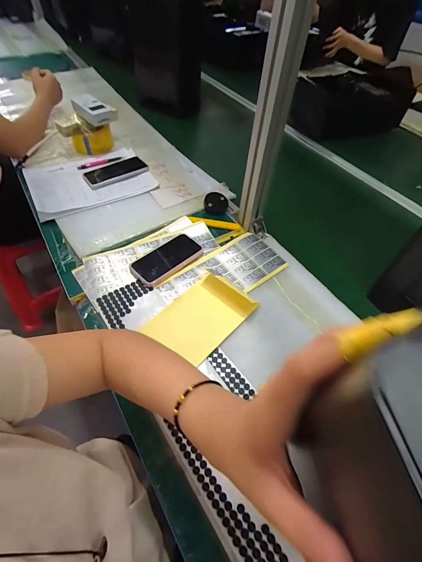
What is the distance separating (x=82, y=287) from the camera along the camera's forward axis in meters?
0.56

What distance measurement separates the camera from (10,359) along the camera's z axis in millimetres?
261

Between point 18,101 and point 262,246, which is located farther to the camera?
point 18,101

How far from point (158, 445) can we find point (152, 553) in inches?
4.98

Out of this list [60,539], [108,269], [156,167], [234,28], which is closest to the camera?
[60,539]

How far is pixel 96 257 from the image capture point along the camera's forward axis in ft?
1.98

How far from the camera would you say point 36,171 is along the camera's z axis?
0.78 meters

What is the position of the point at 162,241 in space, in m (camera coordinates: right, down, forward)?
(-0.108, -0.087, 0.643)

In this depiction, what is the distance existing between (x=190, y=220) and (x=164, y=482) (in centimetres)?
50.9

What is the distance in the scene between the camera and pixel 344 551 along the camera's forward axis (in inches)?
4.55

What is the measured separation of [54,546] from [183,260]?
1.474 ft

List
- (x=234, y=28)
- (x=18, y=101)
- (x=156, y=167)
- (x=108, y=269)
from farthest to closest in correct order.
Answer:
(x=234, y=28) > (x=18, y=101) > (x=156, y=167) > (x=108, y=269)

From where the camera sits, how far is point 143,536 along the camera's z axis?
15.11 inches

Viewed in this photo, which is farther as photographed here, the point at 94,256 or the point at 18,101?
the point at 18,101

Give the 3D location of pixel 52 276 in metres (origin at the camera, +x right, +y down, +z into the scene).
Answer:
(-0.830, -0.024, 1.522)

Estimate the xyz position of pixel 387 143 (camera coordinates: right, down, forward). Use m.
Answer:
(0.666, -0.519, 1.092)

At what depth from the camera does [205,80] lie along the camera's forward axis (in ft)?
4.01

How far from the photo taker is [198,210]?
707mm

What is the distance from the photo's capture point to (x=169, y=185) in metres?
0.75

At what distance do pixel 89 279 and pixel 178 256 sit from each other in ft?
0.59

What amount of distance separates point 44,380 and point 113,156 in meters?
0.72

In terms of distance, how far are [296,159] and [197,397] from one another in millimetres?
891
